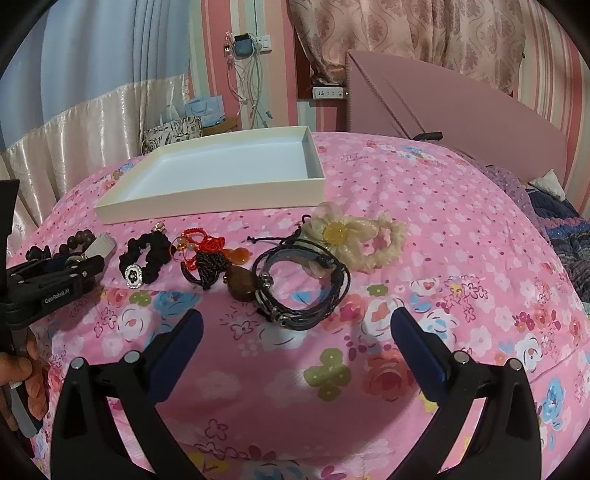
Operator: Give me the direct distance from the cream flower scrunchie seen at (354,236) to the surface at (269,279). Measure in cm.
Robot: 7.2
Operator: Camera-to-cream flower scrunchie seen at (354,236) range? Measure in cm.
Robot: 17.3
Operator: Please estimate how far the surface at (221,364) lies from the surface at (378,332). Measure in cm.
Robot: 10.3
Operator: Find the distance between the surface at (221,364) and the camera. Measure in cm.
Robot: 12.2
